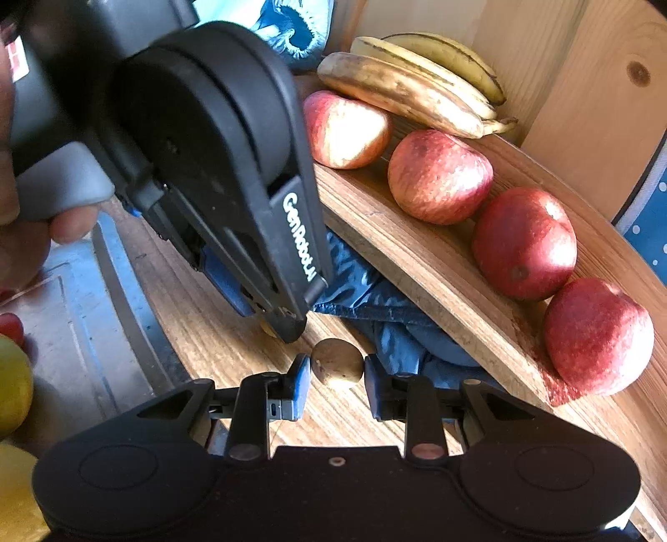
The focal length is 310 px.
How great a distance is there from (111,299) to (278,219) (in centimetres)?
15.3

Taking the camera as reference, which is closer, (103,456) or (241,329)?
(103,456)

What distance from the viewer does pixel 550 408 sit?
11.8 cm

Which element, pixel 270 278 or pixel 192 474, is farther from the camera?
pixel 270 278

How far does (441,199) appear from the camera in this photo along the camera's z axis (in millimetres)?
164

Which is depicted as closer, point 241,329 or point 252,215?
point 252,215

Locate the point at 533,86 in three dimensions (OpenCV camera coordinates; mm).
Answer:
(142, -146, 158)

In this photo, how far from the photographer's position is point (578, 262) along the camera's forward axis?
0.543ft

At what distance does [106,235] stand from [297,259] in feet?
0.569

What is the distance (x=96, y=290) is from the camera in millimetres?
157

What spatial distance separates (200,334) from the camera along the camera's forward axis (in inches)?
6.64

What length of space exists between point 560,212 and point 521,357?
89 millimetres

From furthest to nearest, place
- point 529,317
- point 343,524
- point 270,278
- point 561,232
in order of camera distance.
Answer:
point 529,317 > point 561,232 > point 270,278 > point 343,524

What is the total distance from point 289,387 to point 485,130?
19.2cm

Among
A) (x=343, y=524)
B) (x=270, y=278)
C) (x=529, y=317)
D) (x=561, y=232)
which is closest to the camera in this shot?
(x=343, y=524)

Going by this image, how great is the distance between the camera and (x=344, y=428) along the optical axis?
15.6 centimetres

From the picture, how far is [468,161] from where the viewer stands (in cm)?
15.3

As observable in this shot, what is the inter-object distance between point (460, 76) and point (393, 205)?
11.3 cm

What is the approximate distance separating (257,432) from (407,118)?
196mm

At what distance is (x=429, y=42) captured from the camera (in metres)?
0.171

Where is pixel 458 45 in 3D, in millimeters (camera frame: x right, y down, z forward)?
(89, -178, 165)

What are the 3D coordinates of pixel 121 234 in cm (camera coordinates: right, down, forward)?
(-16.9, -4.1, 19.9)

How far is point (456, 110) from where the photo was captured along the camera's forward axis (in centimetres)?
14.6
